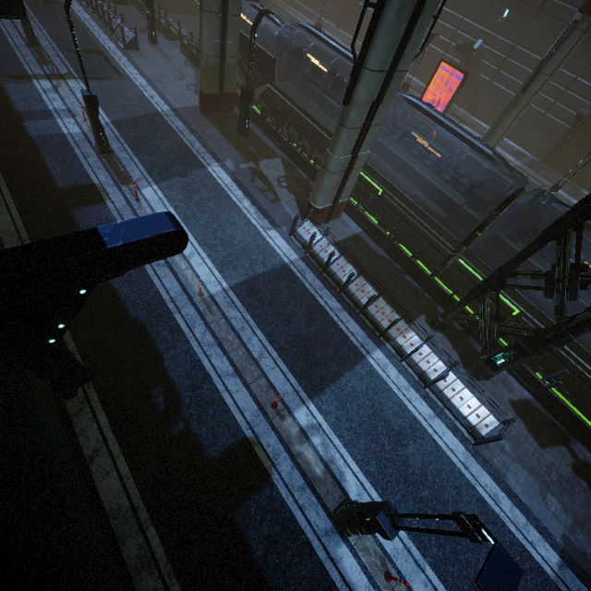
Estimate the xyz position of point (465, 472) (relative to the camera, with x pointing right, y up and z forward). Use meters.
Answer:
(5.45, -5.66, 9.46)

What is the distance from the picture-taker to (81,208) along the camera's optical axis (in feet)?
38.3

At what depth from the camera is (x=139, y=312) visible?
982 centimetres

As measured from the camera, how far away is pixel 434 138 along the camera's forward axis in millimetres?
24859

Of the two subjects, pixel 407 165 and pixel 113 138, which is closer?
pixel 113 138

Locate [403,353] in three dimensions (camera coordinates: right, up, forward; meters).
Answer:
(4.11, -2.21, 11.30)

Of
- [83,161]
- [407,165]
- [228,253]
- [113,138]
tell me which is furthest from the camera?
[407,165]

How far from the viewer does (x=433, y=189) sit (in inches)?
619

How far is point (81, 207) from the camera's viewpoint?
1170cm

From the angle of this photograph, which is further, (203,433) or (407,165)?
(407,165)

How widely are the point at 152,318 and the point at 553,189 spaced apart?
2435cm

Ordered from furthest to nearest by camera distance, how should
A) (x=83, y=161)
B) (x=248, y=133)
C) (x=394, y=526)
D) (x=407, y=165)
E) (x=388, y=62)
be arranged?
(x=248, y=133) > (x=407, y=165) > (x=83, y=161) > (x=388, y=62) > (x=394, y=526)

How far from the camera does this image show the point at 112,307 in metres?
9.68

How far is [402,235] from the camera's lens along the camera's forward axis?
14273 mm

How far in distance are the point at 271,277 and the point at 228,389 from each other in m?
4.78

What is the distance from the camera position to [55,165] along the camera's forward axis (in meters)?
12.6

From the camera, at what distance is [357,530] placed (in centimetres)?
713

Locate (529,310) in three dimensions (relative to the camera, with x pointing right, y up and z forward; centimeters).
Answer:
(957, -62, 1208)

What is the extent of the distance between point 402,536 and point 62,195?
652 inches

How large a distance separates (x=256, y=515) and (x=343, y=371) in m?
4.91

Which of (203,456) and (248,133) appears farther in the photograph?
(248,133)

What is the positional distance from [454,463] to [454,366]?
10.1 feet

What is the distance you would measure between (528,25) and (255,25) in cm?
2734
